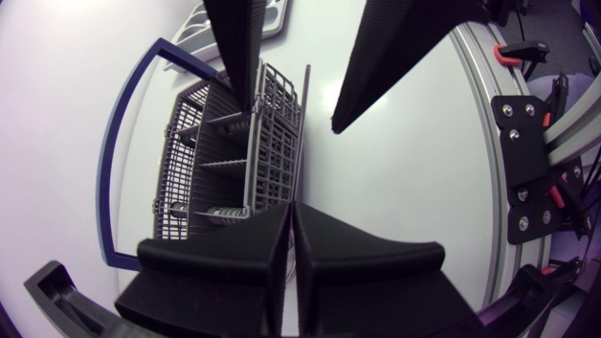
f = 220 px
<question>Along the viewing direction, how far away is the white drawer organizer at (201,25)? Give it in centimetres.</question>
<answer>Close to 47.3 cm.</answer>
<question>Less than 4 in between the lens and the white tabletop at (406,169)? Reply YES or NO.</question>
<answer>NO</answer>
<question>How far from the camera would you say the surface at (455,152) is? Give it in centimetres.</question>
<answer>Close to 20.9 cm.</answer>
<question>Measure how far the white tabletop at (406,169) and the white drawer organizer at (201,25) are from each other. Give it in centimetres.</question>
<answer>My estimate is 62.4 cm.</answer>
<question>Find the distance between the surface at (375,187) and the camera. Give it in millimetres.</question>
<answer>The depth is 243 mm.</answer>
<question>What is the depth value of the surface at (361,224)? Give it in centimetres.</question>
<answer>Maybe 24.0 cm.</answer>
